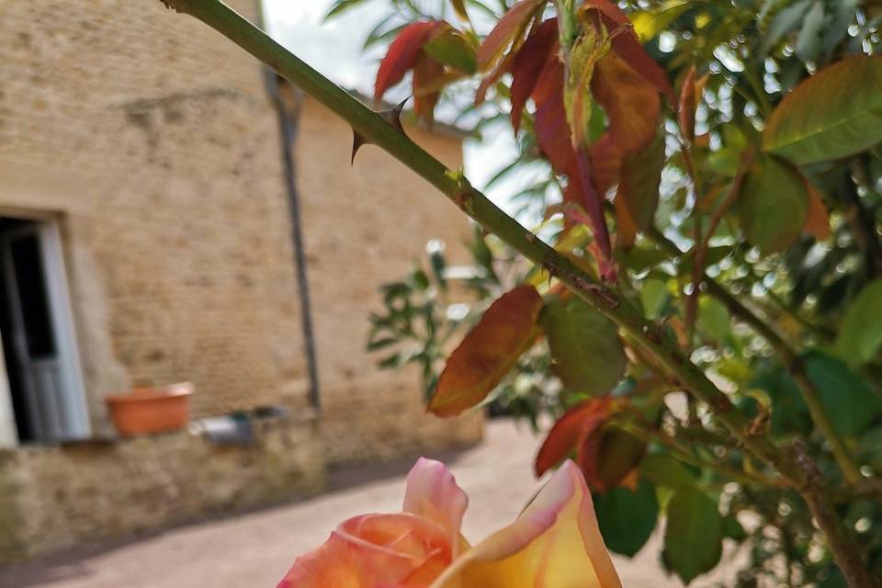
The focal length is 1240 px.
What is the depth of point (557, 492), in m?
0.350
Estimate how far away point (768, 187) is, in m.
0.507
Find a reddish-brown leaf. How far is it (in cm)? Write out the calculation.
Position in the image: (488, 352)
Edges: (437, 415), (536, 291)
Size in the image = sqrt((536 - 437)**2 + (415 - 291)**2) = 159 px
Physical size ~ 5.8 cm
Distance = focal length * physical size / size in the image = 1240 * 5.8 / 159 = 45.2 cm
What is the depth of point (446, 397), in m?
0.449
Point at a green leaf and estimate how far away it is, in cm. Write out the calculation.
Position in the image: (772, 204)
Edges: (770, 253), (773, 157)
Size in the image = sqrt((773 - 770)**2 + (253 - 157)**2) = 96 px
Physical size ~ 3.9 cm
Distance = focal length * physical size / size in the image = 1240 * 3.9 / 96 = 50.4 cm
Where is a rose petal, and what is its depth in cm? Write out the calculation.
Position in the image: (435, 497)
Edges: (416, 462), (458, 545)
Size in the image = sqrt((458 - 416)**2 + (545 - 462)**2) = 93 px
Physical size ~ 2.8 cm
Distance = focal length * physical size / size in the image = 1240 * 2.8 / 93 = 37.3 cm
